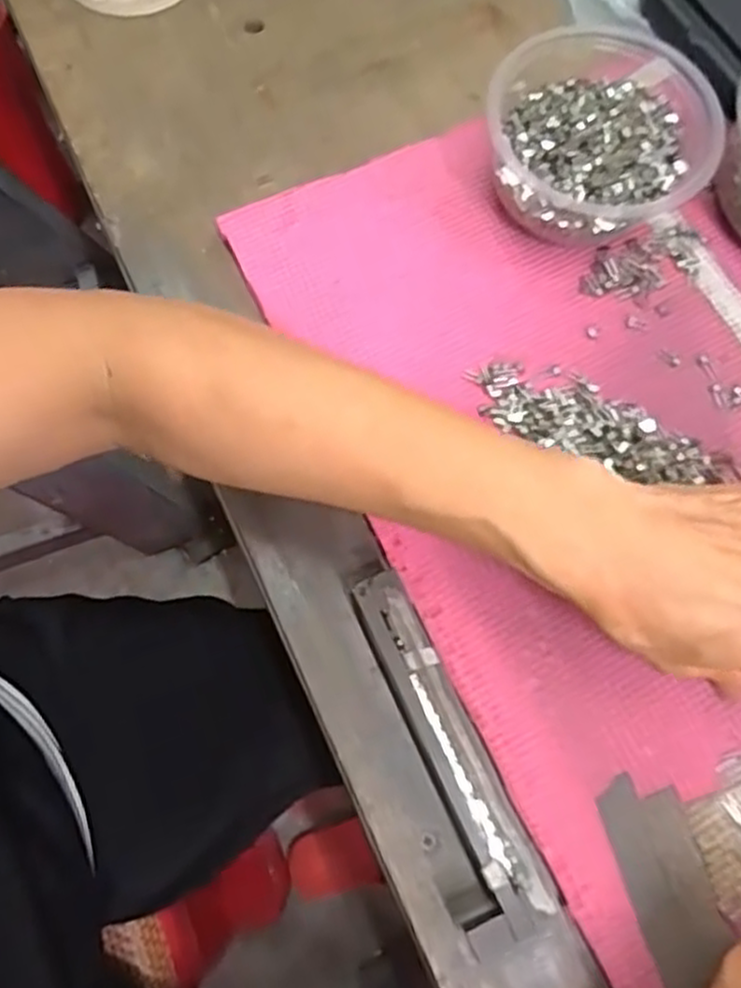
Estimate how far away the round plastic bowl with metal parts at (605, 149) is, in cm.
40.5
